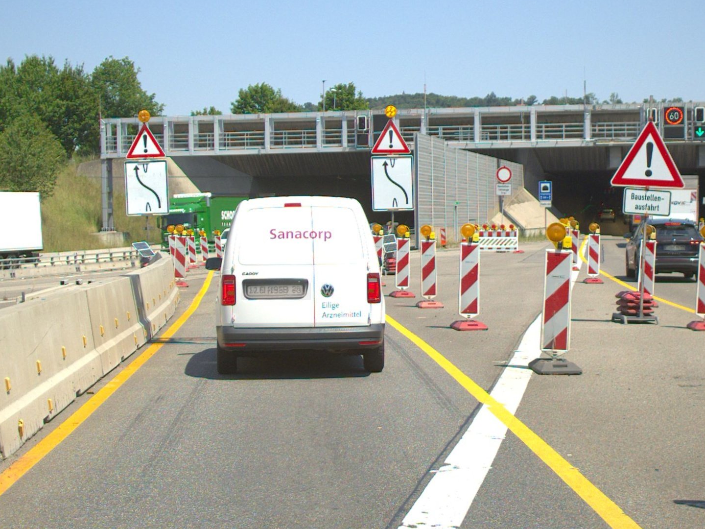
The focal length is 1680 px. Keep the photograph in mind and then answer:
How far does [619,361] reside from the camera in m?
18.9

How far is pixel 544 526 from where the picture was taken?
8.60m

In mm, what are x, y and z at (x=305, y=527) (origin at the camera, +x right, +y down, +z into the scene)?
(-241, 1346, 8648)

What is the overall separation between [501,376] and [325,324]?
1.94m

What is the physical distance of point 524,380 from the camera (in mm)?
16483

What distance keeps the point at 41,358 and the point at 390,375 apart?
16.6 feet

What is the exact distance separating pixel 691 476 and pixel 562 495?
1.13 metres

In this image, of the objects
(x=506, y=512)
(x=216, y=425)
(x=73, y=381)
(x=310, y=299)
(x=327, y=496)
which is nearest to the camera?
(x=506, y=512)

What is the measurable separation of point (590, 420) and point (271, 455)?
3.14 meters

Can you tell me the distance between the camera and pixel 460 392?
1540 cm

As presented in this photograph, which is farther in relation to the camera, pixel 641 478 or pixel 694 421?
pixel 694 421

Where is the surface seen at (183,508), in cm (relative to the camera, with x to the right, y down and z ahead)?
(-93, 134, 928)

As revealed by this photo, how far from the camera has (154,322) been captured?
21949mm

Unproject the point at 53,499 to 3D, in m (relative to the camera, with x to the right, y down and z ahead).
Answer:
(-1.71, 1.34, 9.63)

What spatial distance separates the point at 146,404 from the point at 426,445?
3615mm

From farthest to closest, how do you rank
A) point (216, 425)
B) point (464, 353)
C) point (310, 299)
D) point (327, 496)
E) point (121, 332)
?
point (464, 353), point (121, 332), point (310, 299), point (216, 425), point (327, 496)

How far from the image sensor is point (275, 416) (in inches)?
535

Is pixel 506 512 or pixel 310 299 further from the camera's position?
pixel 310 299

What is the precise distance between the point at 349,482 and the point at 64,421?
3887 millimetres

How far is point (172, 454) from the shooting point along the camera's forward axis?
11.4 meters

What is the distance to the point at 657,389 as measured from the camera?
1581 centimetres

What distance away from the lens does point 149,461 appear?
438 inches

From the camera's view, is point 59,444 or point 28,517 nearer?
point 28,517
